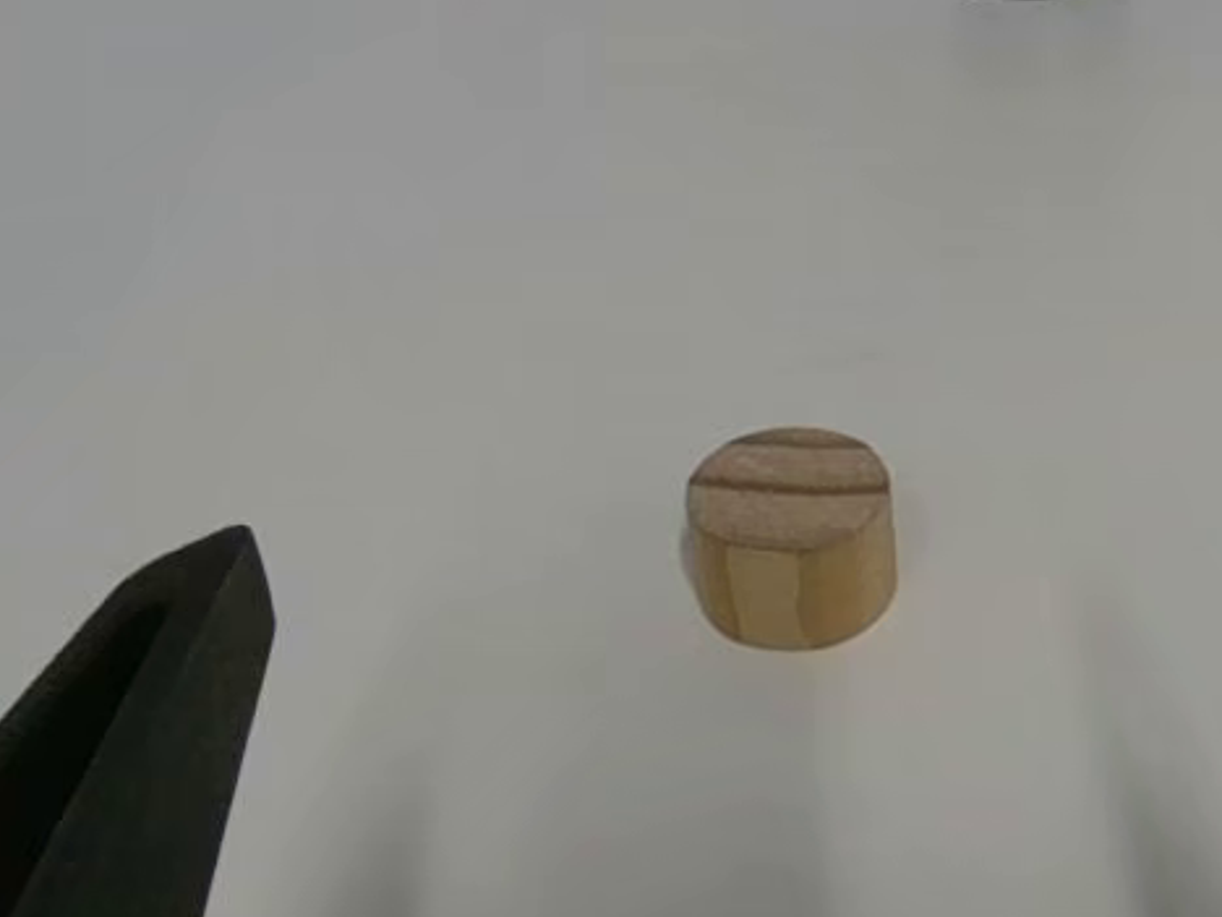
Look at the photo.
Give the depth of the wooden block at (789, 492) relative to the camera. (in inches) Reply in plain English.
Seen from the camera, the wooden block at (789, 492) lies at a depth of 10.1 in.

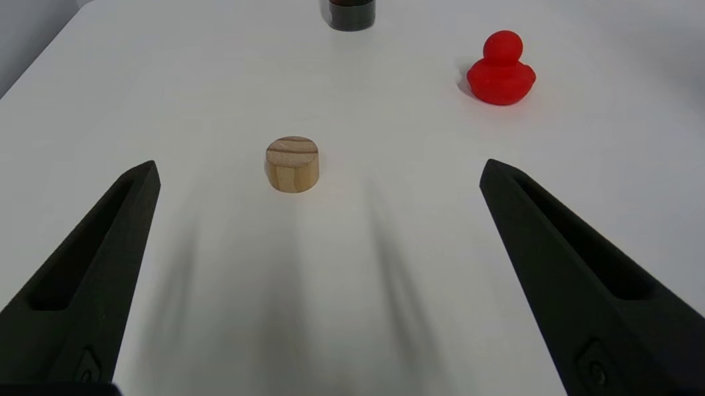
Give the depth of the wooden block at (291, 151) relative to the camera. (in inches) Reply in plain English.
Seen from the camera, the wooden block at (291, 151) lies at a depth of 10.1 in.

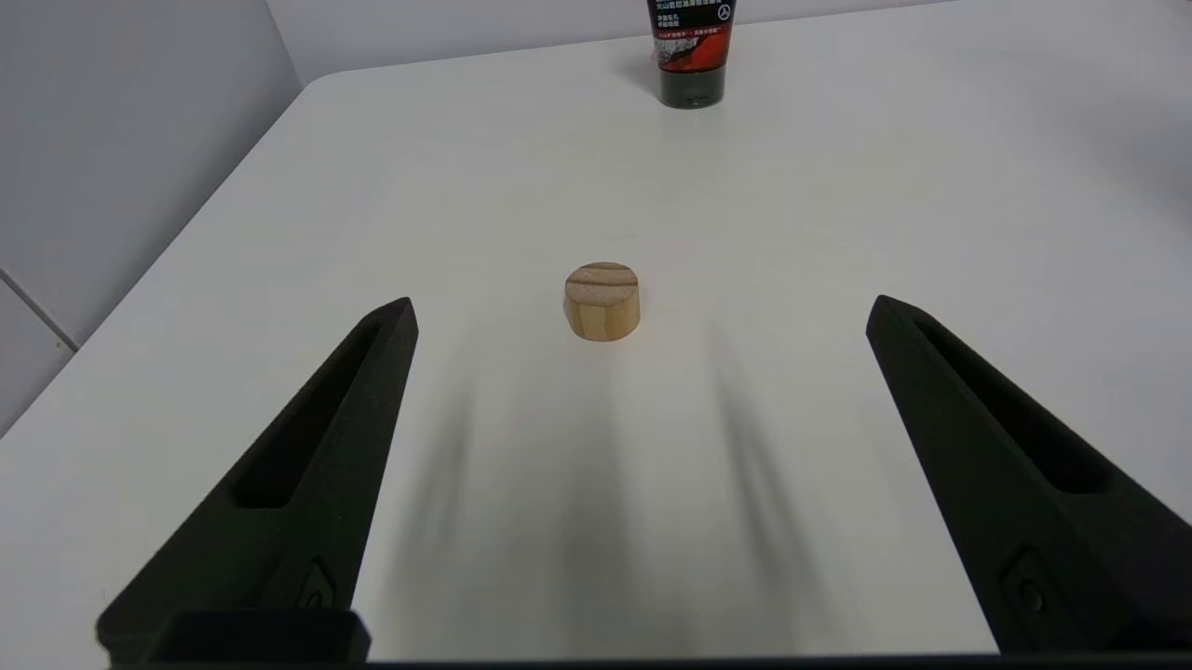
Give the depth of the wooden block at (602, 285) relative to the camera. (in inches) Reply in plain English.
Seen from the camera, the wooden block at (602, 285) lies at a depth of 10.1 in.

